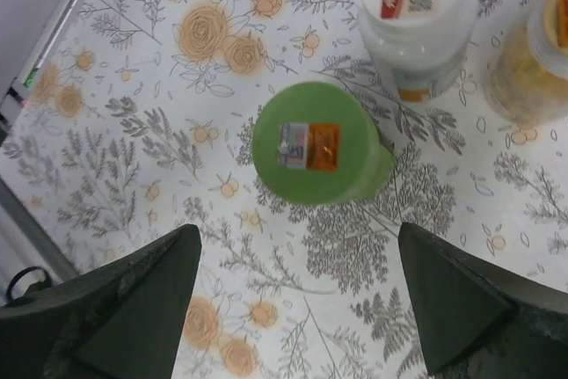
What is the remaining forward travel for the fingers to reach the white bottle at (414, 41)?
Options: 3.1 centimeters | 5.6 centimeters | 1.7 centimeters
5.6 centimeters

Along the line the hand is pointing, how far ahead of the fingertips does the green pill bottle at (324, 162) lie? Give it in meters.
0.020 meters

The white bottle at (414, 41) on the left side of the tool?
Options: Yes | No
No

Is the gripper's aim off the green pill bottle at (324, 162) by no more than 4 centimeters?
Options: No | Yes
Yes

